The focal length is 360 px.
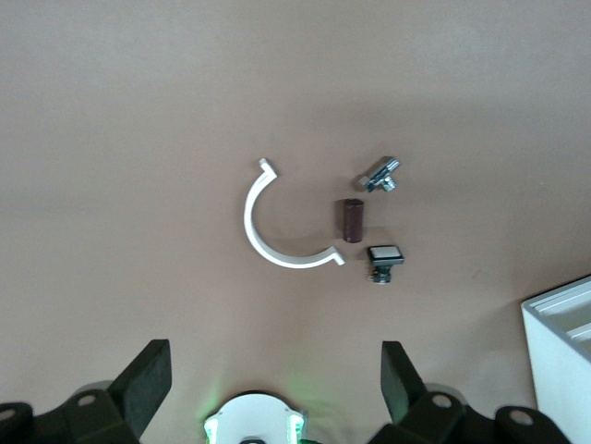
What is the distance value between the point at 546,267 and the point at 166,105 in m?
0.665

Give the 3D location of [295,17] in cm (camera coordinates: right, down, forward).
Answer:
(-0.4, -25.5, 43.5)

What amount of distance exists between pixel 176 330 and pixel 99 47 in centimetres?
43.2

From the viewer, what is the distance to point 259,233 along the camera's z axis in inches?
21.53

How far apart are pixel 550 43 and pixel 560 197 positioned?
0.769ft

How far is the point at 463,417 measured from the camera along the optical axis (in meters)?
0.099

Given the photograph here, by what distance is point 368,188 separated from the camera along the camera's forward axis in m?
0.516

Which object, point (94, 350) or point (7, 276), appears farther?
point (94, 350)

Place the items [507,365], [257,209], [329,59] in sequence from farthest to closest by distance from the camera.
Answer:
[507,365] > [257,209] > [329,59]

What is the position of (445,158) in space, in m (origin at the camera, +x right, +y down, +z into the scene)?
(0.216, -0.099, 0.524)

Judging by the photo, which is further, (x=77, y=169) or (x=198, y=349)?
(x=198, y=349)

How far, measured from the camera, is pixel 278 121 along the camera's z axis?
19.02 inches

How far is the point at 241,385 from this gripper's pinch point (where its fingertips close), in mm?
564

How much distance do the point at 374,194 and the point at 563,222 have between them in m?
0.330

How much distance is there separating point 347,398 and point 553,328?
0.383 metres

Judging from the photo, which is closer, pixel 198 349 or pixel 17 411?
pixel 17 411

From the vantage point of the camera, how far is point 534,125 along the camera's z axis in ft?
1.690

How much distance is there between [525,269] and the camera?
2.023ft

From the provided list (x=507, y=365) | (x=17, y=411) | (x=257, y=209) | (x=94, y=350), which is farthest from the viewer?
(x=507, y=365)

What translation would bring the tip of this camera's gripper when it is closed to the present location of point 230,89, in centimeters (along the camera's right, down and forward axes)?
(-7.8, -23.9, 29.8)

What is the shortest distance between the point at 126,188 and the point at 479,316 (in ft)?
2.071

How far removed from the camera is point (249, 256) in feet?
1.840

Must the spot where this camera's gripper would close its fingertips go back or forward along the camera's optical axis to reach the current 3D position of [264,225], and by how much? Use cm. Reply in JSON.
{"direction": "forward", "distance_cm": 37.8}

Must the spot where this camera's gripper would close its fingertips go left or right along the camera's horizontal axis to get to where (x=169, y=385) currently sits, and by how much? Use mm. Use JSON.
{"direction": "left", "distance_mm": 45}

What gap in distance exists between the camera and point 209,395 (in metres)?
0.671

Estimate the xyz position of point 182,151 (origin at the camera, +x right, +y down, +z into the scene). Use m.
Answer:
(-0.158, -0.102, 0.488)

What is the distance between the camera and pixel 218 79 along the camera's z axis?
45.6cm
